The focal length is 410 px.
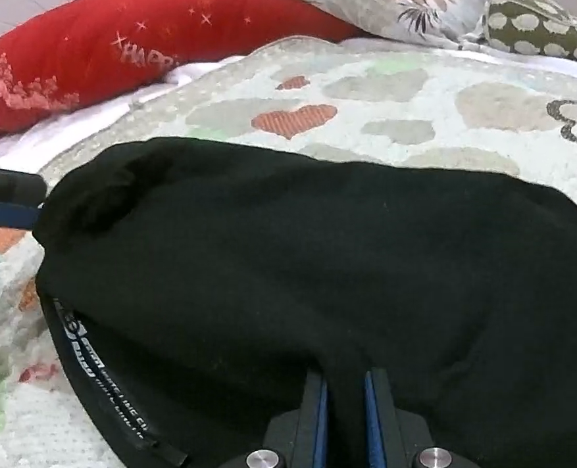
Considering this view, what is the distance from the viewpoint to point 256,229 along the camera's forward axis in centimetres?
20.6

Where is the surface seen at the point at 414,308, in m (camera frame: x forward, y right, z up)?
(0.147, 0.048, -0.028)

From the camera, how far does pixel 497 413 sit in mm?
108

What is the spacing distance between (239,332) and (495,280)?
0.103 m

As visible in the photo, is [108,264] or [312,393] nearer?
[312,393]

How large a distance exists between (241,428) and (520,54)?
0.671 m

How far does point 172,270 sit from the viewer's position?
19.0 cm

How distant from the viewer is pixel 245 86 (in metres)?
0.552

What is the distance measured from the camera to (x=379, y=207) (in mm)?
196

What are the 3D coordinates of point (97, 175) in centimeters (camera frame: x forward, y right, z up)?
(25.0, -12.8, 4.1)

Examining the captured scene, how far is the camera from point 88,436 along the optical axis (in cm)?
15.5

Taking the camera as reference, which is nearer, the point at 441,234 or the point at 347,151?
the point at 441,234

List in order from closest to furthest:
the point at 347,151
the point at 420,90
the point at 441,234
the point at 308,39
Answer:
the point at 441,234, the point at 347,151, the point at 420,90, the point at 308,39

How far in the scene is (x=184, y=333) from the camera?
15.6cm

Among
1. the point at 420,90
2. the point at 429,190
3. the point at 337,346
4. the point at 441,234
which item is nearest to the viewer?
the point at 337,346

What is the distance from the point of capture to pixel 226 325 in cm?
15.1

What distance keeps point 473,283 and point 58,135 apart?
73.6 centimetres

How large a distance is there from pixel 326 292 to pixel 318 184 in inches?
3.05

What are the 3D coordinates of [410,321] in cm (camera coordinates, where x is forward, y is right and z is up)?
(14.4, 4.5, -3.2)

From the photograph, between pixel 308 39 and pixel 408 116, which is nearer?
pixel 408 116

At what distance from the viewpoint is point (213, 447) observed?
13.2 cm

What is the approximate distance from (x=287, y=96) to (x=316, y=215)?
32.6cm

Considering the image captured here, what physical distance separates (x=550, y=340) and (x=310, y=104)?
1.249 ft
